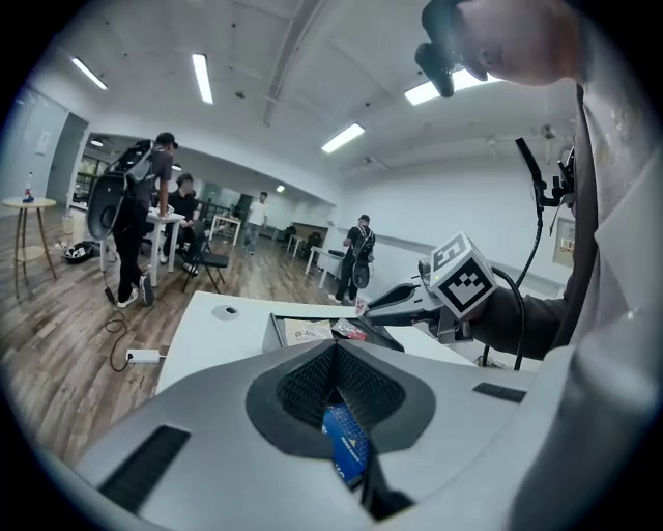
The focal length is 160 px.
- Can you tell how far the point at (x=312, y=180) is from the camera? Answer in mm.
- 4061 millimeters.
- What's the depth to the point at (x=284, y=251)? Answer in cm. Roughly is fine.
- 574 centimeters.
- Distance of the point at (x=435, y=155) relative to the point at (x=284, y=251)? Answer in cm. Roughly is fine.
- 533 centimeters.
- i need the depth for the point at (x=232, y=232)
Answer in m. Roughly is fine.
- 4.96 meters.
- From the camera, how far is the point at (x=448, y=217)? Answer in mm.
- 2089 millimeters.
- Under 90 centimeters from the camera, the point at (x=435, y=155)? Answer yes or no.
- No.
